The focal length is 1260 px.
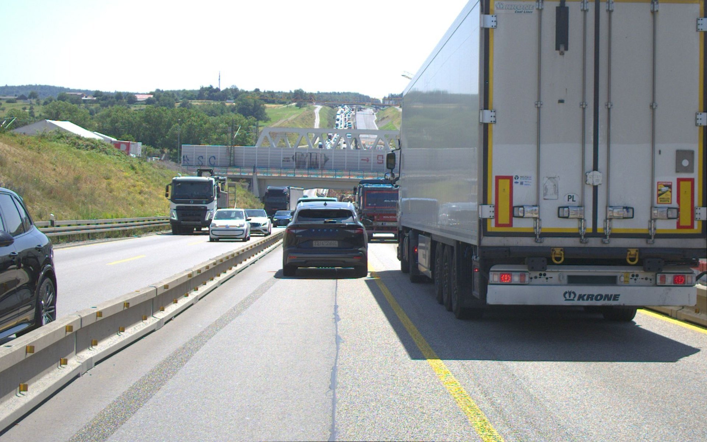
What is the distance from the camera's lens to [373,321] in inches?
648

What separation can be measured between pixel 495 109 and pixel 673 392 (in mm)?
4065

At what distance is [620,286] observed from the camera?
13757 millimetres

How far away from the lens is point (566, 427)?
864 centimetres

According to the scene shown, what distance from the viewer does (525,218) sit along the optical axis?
13448 mm

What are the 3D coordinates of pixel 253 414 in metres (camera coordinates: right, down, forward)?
(-0.71, 1.42, 9.13)

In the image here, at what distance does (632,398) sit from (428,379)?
1824 mm

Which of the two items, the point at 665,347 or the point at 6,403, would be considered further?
the point at 665,347

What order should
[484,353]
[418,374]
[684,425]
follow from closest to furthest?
[684,425] < [418,374] < [484,353]

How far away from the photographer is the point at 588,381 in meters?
11.1

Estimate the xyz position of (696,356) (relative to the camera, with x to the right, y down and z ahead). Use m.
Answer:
(3.58, 1.44, 13.08)

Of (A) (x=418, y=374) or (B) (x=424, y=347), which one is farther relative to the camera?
(B) (x=424, y=347)

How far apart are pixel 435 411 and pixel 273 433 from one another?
1.51m

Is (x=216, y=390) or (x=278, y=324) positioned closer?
(x=216, y=390)

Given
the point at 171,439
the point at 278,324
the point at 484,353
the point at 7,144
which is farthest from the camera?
the point at 7,144

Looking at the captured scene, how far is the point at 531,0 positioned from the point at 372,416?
5.99 m

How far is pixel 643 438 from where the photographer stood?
837 cm

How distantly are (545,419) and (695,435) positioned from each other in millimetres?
1053

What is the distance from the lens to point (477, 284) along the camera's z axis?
632 inches

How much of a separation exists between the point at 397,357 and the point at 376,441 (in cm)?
449

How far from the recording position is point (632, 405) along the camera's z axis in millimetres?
9767

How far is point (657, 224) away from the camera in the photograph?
1354 cm

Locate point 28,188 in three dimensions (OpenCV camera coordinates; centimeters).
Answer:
(-1590, -138, 6225)
